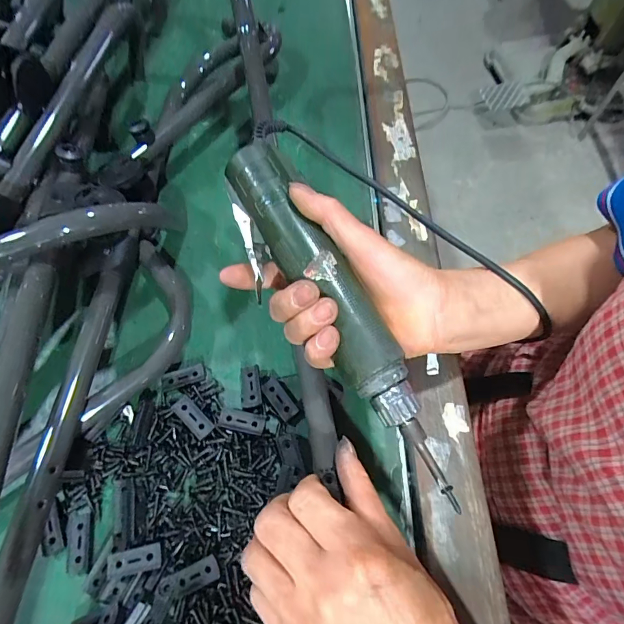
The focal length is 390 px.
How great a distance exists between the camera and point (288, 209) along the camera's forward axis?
25.1cm

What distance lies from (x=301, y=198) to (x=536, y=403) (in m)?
0.247

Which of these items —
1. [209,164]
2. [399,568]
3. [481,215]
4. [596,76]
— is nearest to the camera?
[399,568]

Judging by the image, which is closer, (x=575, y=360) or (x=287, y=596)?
(x=287, y=596)

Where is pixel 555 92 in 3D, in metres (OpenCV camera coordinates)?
(1.056, -0.949, 1.699)

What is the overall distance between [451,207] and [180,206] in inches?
51.57

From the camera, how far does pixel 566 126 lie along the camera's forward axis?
5.784ft

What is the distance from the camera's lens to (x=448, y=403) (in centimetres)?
29.9

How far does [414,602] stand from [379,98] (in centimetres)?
46.9

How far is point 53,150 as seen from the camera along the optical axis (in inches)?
12.77

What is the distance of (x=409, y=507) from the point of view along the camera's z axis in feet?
0.919

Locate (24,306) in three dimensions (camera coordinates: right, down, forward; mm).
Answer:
(-210, -4, 287)

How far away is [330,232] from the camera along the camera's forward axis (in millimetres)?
250

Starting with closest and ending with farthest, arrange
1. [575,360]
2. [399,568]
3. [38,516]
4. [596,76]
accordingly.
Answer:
[399,568] → [38,516] → [575,360] → [596,76]

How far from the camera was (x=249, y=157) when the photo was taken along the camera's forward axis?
0.265m

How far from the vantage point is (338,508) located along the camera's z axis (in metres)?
0.205

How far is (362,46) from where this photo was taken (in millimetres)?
496

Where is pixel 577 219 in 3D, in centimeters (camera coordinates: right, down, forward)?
(101.7, -35.2, 150.1)

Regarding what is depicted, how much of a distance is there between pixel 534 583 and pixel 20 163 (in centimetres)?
54.1

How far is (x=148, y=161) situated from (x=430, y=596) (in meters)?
0.408

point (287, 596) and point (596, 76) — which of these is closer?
point (287, 596)

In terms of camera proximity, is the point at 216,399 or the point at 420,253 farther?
the point at 420,253

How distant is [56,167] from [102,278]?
101 mm
